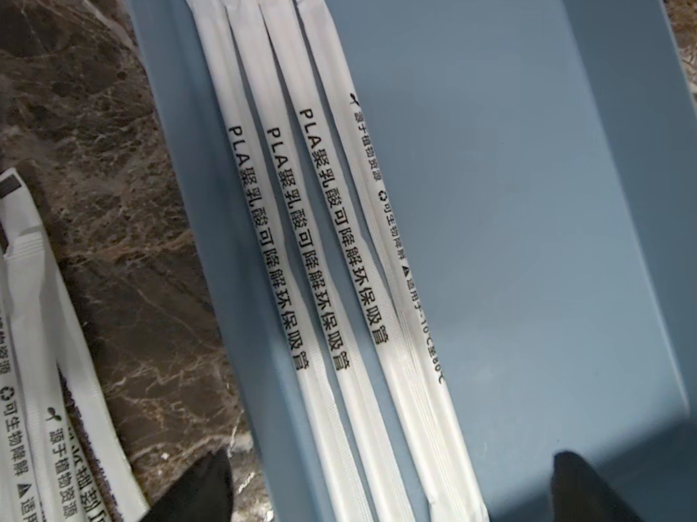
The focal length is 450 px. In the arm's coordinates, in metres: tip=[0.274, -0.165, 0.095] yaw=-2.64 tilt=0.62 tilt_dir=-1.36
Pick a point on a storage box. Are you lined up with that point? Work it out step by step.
Storage box: at (546, 177)
Spot straight below the gripper: (340, 387)
Error right in the image ≈ 0.092 m
Error up in the image ≈ 0.078 m
Image right, in the arm's axes = (cos(yaw), sin(yaw)) = (cos(-2.64), sin(-2.64)) = (-0.877, -0.481)
Image up, in the arm's axes = (-sin(yaw), cos(yaw)) = (0.481, -0.877)
Move = error right · image right + error up · image up = 0.092 · (-0.877, -0.481) + 0.078 · (0.481, -0.877) = (-0.043, -0.113) m
New position = tip + move = (0.274, -0.165) + (-0.043, -0.113) = (0.231, -0.278) m
Distance to move = √((-0.043)² + (-0.113)²) = 0.121 m
Lined up (within 0.02 m)? 0.121 ≥ 0.02, so no
